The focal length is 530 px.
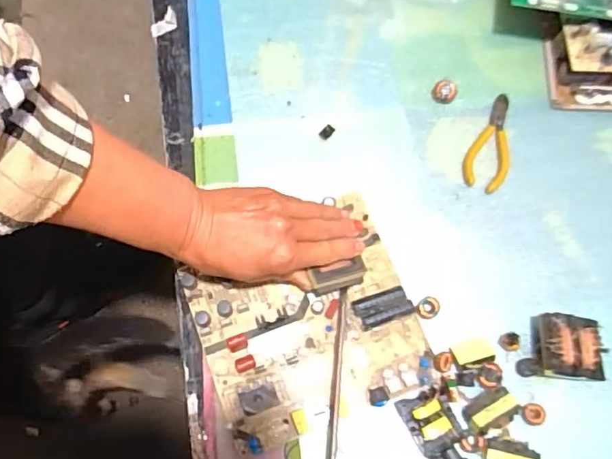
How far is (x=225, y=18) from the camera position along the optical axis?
561 mm

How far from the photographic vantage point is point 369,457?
421 mm

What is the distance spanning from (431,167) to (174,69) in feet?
0.92

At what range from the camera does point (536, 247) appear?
0.49 metres

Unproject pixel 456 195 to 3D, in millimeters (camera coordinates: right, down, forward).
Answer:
(141, -32, 505)

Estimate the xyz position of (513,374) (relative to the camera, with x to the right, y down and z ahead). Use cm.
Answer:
(17.4, 12.2, 44.8)

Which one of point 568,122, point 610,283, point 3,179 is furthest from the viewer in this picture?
point 568,122

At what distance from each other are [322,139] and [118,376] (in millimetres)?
369

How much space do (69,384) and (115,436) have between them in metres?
0.20

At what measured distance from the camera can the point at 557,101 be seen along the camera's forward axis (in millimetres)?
539

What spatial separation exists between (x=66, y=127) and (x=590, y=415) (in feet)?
1.46

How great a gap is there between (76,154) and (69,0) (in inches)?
30.59

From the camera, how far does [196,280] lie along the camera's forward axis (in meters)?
0.46

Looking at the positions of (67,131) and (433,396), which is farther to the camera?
(433,396)

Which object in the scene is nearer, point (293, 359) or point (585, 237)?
point (293, 359)

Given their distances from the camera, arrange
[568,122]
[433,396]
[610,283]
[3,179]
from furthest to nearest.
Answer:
[568,122]
[610,283]
[433,396]
[3,179]

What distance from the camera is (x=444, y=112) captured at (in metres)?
0.53

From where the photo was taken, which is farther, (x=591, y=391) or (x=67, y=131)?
(x=591, y=391)

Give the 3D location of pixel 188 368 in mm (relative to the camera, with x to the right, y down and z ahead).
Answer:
(-102, 120, 457)

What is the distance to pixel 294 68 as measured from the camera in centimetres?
54.6

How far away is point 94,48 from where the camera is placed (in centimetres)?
90.4

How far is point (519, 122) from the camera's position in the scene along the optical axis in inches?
20.89

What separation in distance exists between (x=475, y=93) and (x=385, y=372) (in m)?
0.29
